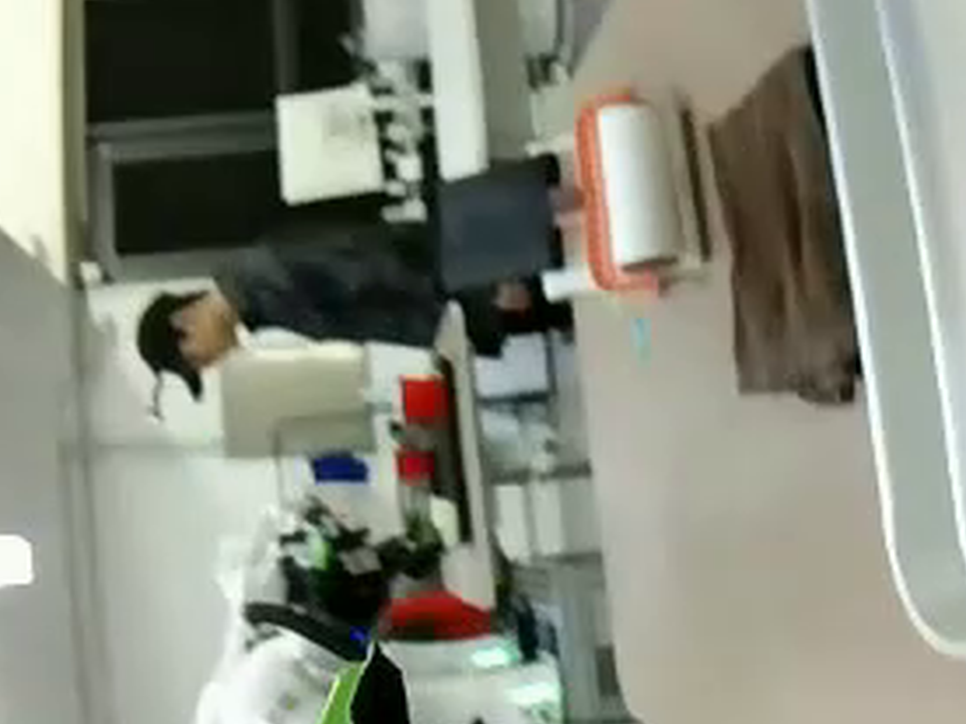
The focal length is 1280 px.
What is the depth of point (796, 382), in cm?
63.0
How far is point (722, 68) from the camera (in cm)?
72.6
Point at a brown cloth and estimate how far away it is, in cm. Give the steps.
Pixel: (771, 141)
Opposite edges: (763, 79), (802, 398)
Apparent span = sqrt((802 - 763)^2 + (398 - 79)^2) = 321 px
Real span ≈ 16.3 cm
Depth = focal length * real span / apparent span = 1280 * 16.3 / 321 = 65.0 cm
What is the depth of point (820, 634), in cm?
65.0
